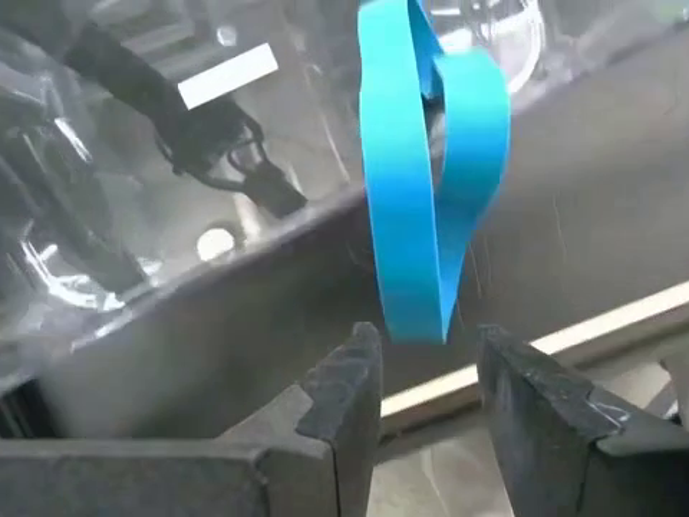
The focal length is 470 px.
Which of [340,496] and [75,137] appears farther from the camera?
[75,137]

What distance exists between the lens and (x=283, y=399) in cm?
7.0

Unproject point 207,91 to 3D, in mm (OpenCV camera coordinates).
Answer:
(-54, -66, 190)

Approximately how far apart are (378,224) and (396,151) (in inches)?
0.68

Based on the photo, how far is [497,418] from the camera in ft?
0.29

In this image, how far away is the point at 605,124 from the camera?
7.46 inches

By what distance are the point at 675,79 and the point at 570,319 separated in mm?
113

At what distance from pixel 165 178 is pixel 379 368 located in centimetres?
14.3

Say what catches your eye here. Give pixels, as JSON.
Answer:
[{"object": "blue band", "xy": [428, 174]}]

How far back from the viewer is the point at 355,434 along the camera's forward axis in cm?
6.9

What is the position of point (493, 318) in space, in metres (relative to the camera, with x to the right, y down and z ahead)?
(0.068, 0.027, 0.208)

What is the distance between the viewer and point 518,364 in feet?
0.26

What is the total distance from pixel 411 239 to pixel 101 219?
0.14 metres

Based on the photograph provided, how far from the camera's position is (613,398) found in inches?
2.60

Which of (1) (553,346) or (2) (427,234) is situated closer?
(2) (427,234)

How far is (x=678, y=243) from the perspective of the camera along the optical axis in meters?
0.20

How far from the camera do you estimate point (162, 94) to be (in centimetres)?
19.1

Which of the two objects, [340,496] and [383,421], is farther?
[383,421]
